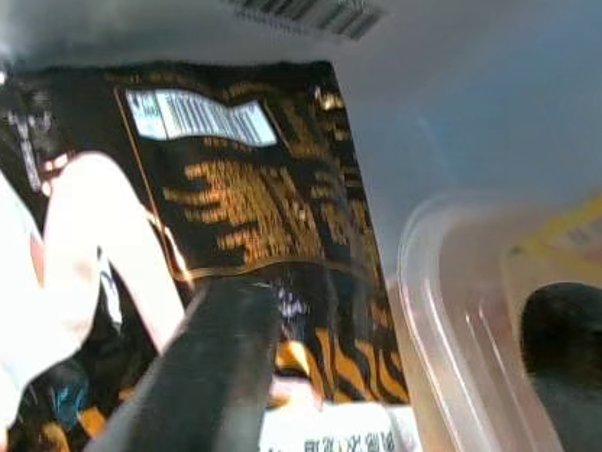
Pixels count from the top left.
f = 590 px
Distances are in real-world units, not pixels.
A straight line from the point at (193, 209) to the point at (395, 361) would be 6.1 centimeters long.
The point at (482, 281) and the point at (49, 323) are 11.1 centimeters apart.
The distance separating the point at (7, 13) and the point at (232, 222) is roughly 7.9 centimeters.
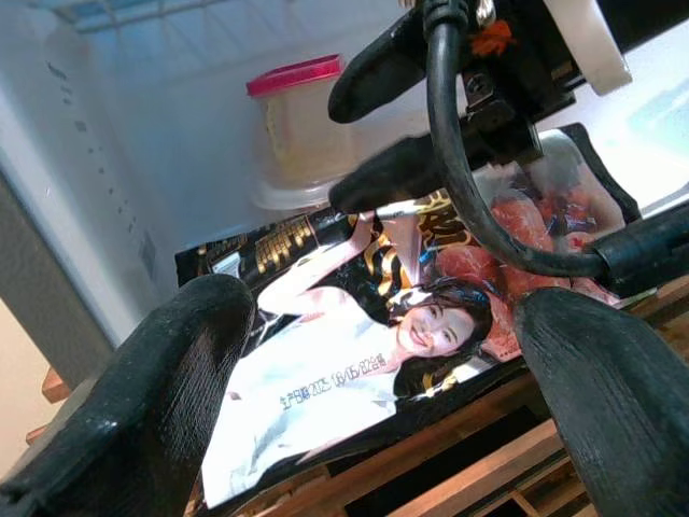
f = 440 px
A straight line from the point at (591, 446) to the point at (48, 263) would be 16.9 centimeters long.
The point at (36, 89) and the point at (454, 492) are 23.7 centimeters apart.
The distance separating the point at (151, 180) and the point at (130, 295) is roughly 18.9 centimeters.
